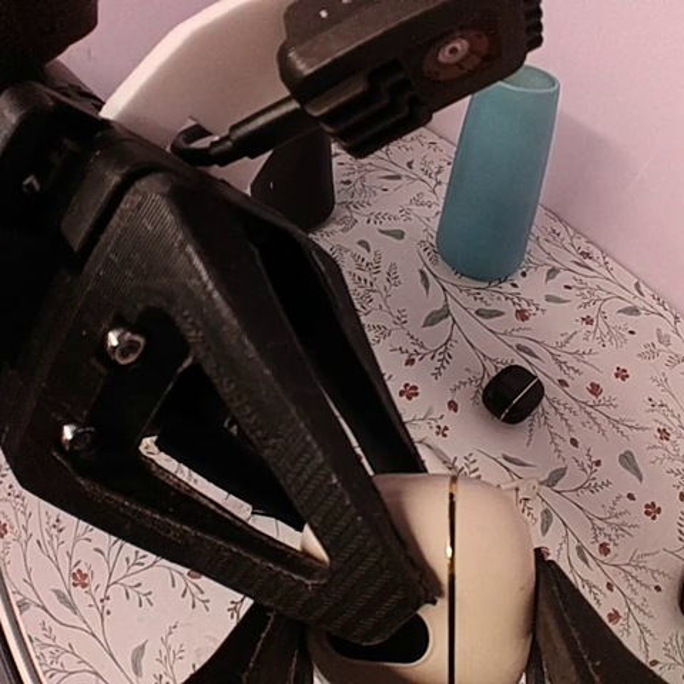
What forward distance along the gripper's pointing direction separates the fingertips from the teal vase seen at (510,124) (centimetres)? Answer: 34.9 centimeters
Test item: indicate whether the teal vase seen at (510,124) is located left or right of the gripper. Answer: right
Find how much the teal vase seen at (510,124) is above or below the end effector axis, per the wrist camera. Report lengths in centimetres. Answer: 9.0 centimeters up
